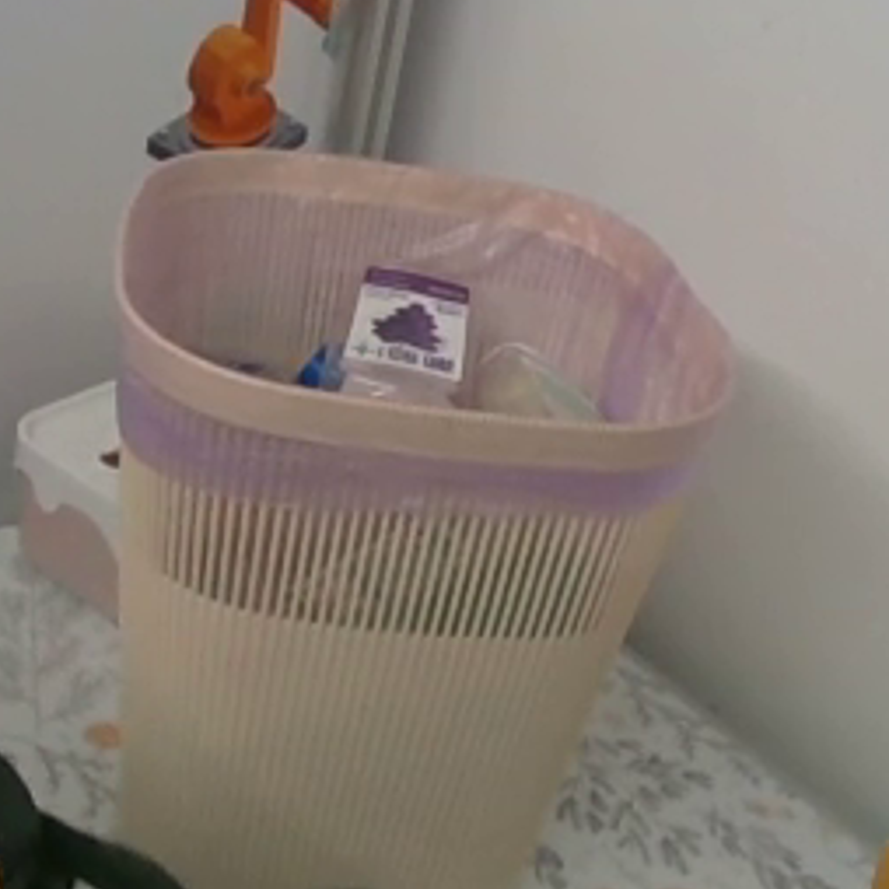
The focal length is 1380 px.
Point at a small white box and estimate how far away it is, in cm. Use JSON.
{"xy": [68, 439], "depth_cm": 81.5}
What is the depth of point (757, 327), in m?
0.819
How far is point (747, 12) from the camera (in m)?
0.786
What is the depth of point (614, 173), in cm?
88.1
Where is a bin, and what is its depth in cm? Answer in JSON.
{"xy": [379, 596], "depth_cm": 51.9}
